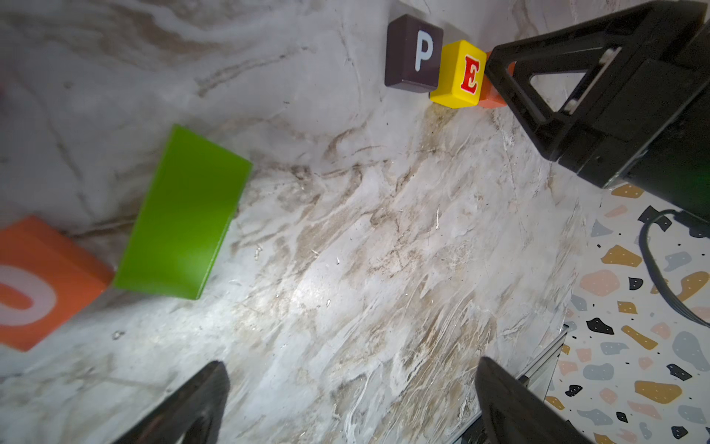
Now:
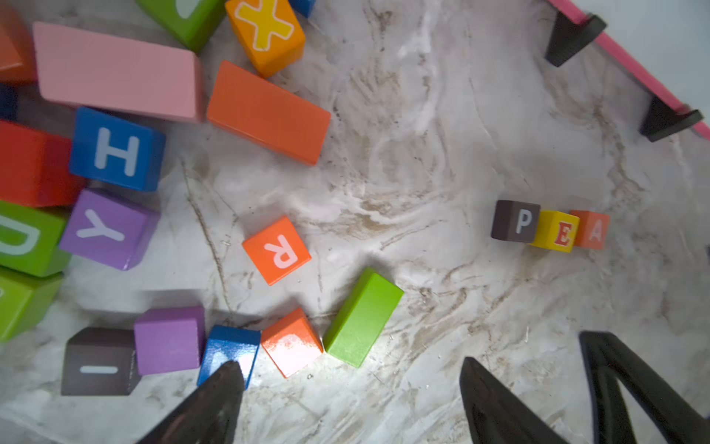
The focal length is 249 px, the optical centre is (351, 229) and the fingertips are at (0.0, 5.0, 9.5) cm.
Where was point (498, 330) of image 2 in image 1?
[406, 219]
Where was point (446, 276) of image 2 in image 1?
[329, 147]
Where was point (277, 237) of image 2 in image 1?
out of view
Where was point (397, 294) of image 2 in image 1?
[239, 169]
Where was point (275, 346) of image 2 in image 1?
out of view
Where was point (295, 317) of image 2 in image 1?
[24, 237]
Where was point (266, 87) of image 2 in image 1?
out of view
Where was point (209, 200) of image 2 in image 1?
out of view
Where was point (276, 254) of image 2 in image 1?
out of view
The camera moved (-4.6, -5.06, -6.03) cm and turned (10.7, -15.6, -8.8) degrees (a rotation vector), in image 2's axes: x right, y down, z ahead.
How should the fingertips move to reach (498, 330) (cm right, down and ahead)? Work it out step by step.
In image 1: (406, 219)
Lens distortion: small, but non-square pixels can throw off triangulation
Depth by eye ≈ 22.6 cm
Right of the camera ≈ 13.4 cm
Down from the camera ≈ 8.6 cm
Offset = (right, down, depth) − fingertips = (13.4, 8.6, 22.6) − (0.0, 5.0, 9.5) = (13.4, 3.6, 13.1) cm
Between the fingers? no
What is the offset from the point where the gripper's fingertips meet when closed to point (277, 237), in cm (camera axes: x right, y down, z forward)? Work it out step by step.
In image 1: out of view, so can't triangulate
Depth by eye ≈ 14.5 cm
Right of the camera = (x − centre x) × depth / focal length = (277 − 351) × 14.5 / 249 = -4.3 cm
Down from the camera = (y − centre y) × depth / focal length = (237 − 229) × 14.5 / 249 = 0.5 cm
Offset = (right, down, depth) − fingertips = (-4.3, 0.5, 14.5) − (0.0, 5.0, 9.5) = (-4.3, -4.5, 5.0) cm
Between the fingers? no
